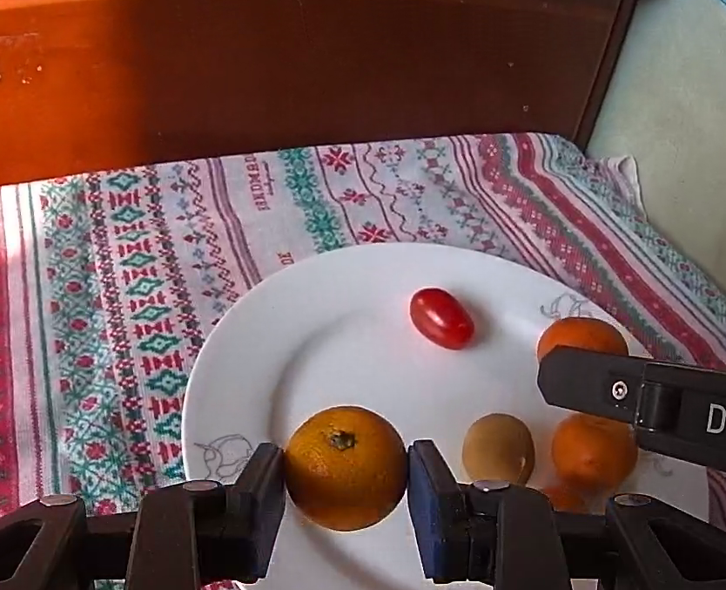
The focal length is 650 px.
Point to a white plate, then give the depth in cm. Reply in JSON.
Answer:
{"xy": [350, 580], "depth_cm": 18.9}

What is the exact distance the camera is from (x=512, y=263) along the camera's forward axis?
309 mm

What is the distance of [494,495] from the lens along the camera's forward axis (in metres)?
0.106

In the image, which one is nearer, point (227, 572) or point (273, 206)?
point (227, 572)

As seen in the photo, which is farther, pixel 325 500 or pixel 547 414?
pixel 547 414

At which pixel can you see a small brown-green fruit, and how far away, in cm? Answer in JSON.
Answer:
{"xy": [498, 448], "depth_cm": 21.7}

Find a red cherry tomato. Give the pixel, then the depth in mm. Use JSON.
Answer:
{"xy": [441, 318], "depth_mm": 268}

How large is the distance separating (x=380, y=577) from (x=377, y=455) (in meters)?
0.079

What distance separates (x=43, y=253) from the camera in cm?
28.0

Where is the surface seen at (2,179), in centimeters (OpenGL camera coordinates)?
(-19.3, 6.2, -30.7)

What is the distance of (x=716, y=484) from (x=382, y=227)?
0.206 meters

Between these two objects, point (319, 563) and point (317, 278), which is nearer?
point (319, 563)

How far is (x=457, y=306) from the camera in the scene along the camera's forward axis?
10.63 inches

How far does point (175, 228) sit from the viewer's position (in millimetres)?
301

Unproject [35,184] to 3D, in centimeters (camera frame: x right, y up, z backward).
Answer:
(-16.1, 5.5, -28.8)

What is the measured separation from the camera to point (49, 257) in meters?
0.277

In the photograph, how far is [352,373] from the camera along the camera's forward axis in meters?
0.256

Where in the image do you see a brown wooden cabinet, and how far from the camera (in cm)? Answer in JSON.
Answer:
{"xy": [220, 30], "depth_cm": 30.0}

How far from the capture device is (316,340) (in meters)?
0.263

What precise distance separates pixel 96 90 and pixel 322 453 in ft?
0.801

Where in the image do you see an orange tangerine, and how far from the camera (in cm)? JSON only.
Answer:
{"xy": [345, 467], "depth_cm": 13.6}

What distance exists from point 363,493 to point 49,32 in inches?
10.29
